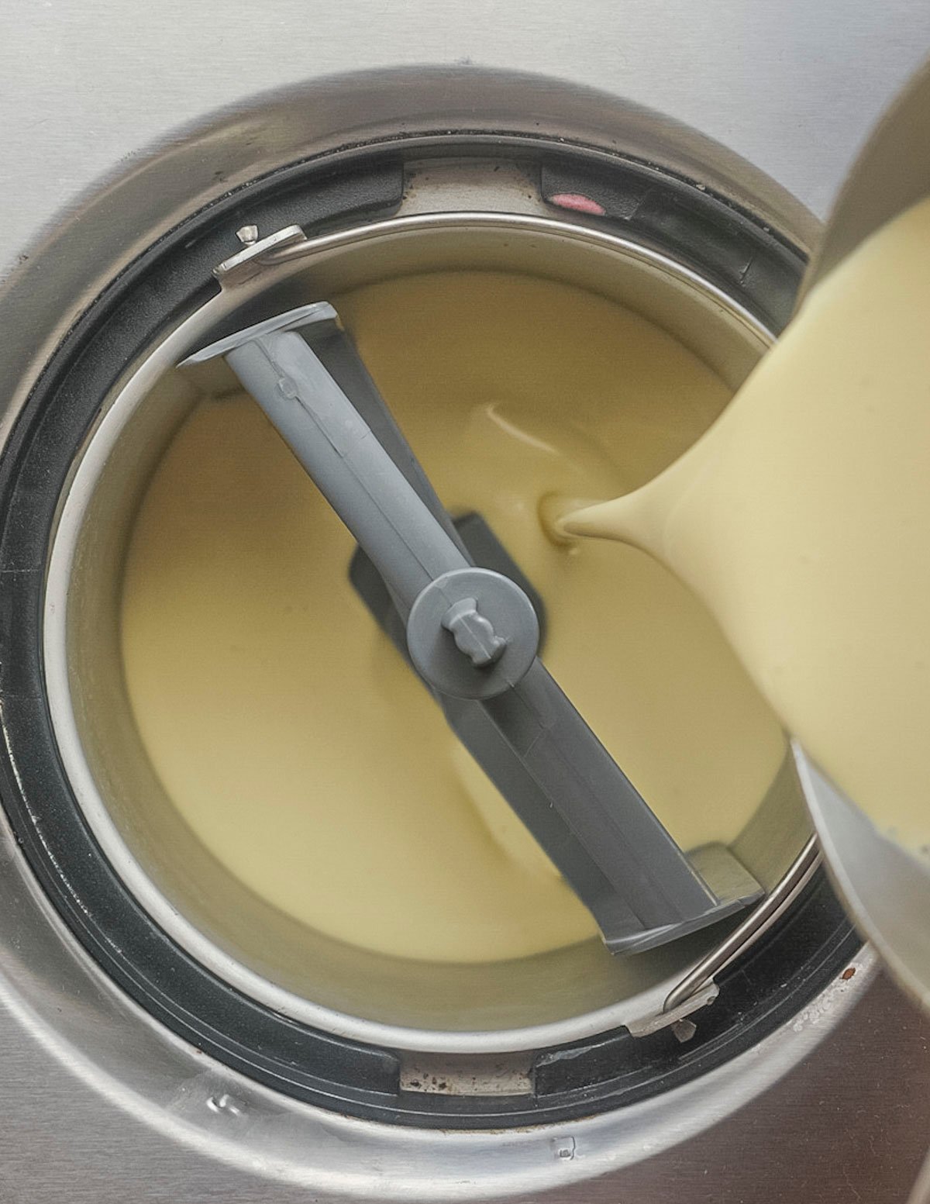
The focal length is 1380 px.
Which of the plastic mixing paddle or the spot at pixel (177, 677) is the shorter distance from the camera?
plastic mixing paddle
Estimate how far from the lens the spot at pixel (22, 676) is. [mm]
288
Which is further off, the spot at pixel (469, 279) or the spot at pixel (713, 559)?
spot at pixel (469, 279)
